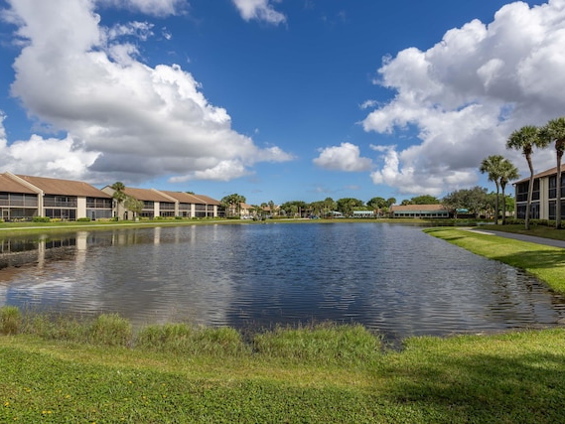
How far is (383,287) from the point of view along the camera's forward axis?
16.6 metres

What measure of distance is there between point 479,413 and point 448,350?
3.00m

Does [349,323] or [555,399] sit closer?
[555,399]

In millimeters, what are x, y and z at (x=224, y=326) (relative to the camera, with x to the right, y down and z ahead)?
(-1641, 3267, 10762)

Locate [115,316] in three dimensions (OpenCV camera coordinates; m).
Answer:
(-4.79, 3.00, 10.84)

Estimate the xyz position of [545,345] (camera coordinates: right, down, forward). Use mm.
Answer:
(5495, 2783, 7842)

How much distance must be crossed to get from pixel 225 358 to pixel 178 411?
8.45ft

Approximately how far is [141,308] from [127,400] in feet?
26.4

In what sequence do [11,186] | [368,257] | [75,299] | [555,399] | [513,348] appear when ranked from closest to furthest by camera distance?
[555,399] → [513,348] → [75,299] → [368,257] → [11,186]

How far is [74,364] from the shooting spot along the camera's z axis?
261 inches

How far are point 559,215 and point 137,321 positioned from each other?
148ft

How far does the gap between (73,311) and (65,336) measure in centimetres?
347

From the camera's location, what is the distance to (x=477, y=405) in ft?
17.0

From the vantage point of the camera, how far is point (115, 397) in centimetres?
545

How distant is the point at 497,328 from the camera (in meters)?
10.5

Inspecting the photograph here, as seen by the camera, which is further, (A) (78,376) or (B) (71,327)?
(B) (71,327)

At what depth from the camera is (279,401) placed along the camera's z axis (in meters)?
5.29

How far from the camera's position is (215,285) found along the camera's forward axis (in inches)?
675

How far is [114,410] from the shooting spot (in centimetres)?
511

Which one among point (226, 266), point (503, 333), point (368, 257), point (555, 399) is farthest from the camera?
point (368, 257)

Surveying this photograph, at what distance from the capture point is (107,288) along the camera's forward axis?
16.2 m

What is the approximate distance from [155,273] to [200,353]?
1304 cm

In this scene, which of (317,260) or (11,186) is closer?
(317,260)
